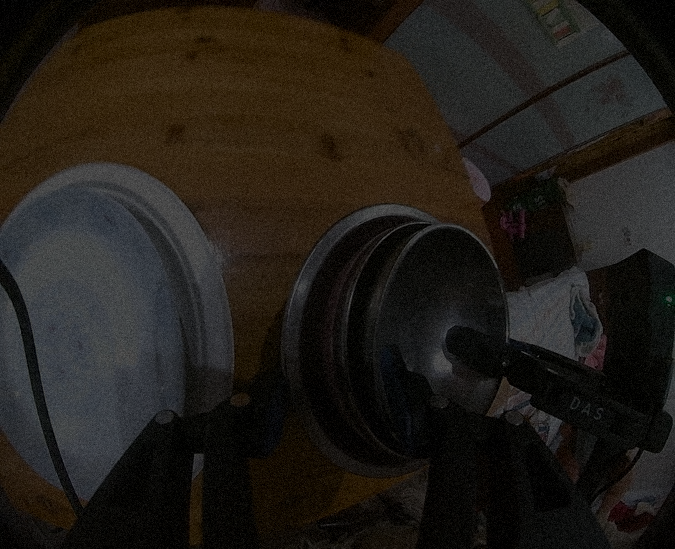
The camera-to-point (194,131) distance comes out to 16.0 centimeters.
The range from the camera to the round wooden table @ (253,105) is 18.9 centimeters.
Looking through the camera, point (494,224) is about 171.2 centimeters away.
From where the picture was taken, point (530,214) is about 172.3 centimeters away.
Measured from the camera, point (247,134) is 18.2 centimeters away.
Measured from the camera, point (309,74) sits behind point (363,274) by 12.7 centimeters.
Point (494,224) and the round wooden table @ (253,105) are 203.3 centimeters apart.
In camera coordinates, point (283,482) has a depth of 14.6 centimeters.
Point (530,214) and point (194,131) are 243.7 centimeters apart.
